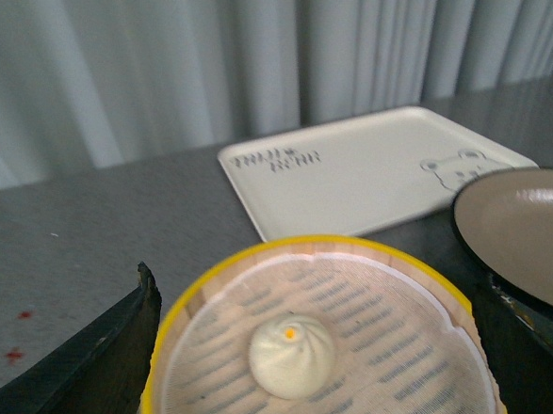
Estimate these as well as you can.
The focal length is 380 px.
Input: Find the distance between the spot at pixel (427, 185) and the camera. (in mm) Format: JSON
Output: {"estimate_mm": 490}
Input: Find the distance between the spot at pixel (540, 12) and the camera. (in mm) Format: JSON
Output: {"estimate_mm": 704}
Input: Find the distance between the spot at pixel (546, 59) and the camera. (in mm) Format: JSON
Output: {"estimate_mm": 793}
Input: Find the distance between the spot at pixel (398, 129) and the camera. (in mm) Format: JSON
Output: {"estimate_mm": 656}
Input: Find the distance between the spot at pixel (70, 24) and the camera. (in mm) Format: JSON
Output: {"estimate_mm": 485}
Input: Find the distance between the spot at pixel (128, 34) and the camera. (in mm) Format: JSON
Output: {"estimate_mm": 530}
